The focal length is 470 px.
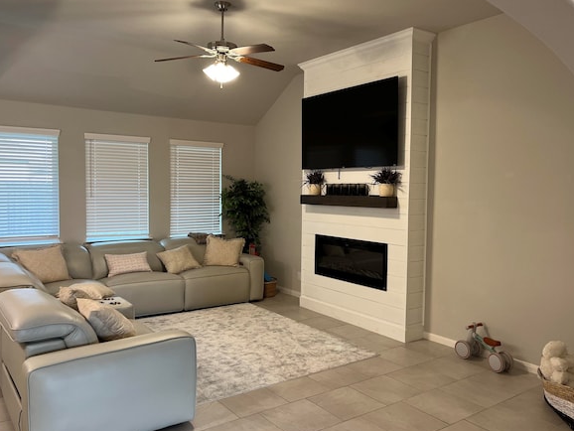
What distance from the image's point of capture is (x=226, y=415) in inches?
127

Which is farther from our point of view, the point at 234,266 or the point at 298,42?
the point at 234,266

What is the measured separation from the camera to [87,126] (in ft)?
19.8

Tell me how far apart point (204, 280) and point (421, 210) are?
275cm

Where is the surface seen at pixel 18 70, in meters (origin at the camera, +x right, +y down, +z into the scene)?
(-2.90, -1.57, 5.06)

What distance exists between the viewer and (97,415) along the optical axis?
102 inches

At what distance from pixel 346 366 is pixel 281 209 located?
317 cm

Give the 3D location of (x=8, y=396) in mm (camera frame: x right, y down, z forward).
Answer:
(-1763, 1147, 3004)

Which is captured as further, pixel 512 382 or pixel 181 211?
pixel 181 211

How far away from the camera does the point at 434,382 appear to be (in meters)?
3.82

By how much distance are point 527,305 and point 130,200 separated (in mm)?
4924

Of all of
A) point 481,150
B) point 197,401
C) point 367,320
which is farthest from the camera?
point 367,320

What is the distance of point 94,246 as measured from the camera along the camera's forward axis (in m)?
5.85

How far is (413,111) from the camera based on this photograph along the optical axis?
4645 mm

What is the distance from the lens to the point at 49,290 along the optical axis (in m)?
4.94

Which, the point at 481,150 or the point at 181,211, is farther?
the point at 181,211

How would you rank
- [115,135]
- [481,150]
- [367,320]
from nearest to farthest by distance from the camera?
1. [481,150]
2. [367,320]
3. [115,135]

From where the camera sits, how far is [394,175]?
473 centimetres

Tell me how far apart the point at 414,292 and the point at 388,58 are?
93.9 inches

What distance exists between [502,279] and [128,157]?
15.7ft

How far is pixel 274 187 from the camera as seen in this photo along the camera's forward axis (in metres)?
7.04

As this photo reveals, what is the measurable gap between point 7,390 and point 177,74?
3.99 meters

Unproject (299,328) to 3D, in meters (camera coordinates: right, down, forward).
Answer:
(0.13, 1.22, 5.13)
